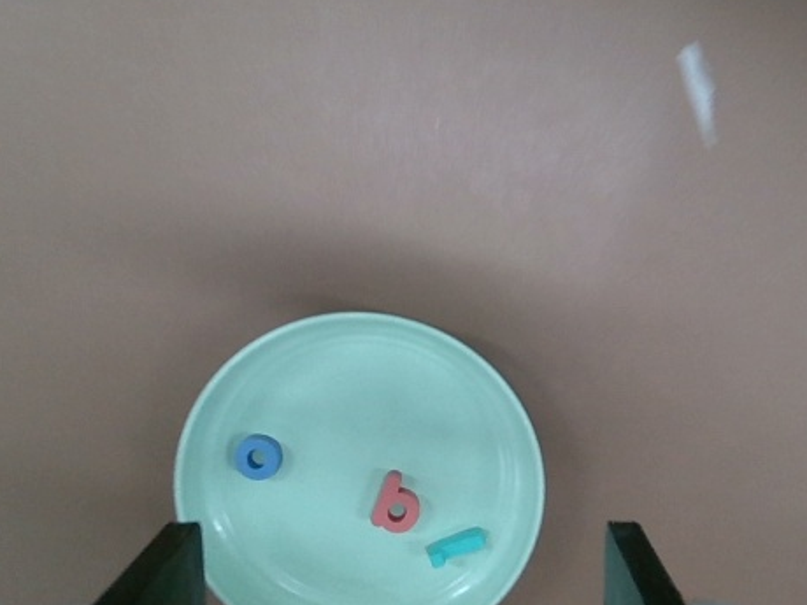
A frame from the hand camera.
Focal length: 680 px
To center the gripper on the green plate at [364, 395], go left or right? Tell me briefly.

Left, judging by the image.

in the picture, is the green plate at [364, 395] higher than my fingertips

Yes.

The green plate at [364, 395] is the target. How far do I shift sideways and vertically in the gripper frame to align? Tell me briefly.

Go 3.8 cm to the left and 2.2 cm down.

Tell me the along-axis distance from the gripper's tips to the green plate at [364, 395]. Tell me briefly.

Still 21.6 cm.

